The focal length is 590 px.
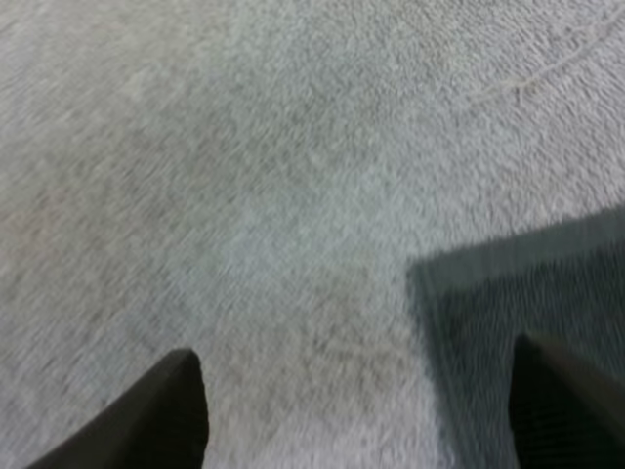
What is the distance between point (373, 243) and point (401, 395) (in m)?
0.05

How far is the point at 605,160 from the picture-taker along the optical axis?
0.22 m

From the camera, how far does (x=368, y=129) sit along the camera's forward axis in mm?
221

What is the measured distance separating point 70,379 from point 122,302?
31 mm

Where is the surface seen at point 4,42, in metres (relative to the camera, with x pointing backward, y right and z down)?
(-0.218, -0.117, -0.074)

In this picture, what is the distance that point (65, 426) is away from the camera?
0.20 metres

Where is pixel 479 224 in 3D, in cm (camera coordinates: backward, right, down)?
(-21.9, 5.7, -0.7)

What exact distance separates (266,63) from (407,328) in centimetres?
11.1

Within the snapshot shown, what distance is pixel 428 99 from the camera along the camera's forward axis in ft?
0.73

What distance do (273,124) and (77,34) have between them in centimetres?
7.9

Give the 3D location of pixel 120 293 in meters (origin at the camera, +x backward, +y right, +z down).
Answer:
(-0.209, -0.071, 0.017)

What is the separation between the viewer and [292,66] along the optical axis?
8.78 inches

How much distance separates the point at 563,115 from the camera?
8.89 inches

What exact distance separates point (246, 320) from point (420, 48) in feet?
0.40

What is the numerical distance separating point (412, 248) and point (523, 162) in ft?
0.17

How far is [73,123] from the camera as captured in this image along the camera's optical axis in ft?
0.71

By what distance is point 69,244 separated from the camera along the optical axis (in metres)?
0.21

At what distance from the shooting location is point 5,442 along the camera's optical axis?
20.1 cm
